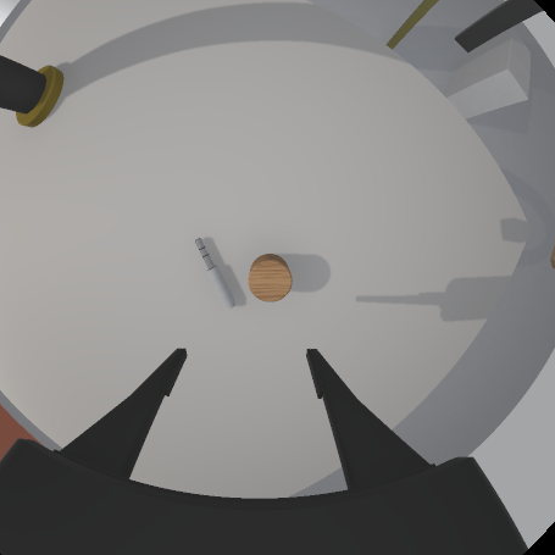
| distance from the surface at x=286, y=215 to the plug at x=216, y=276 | 83 mm |
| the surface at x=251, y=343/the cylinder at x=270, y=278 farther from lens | the surface at x=251, y=343 |
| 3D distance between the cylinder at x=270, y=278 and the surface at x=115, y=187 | 181 mm |
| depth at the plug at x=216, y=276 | 211 mm |
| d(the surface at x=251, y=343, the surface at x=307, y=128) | 219 mm |
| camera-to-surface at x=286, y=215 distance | 210 mm |
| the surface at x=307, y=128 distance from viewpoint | 188 mm |
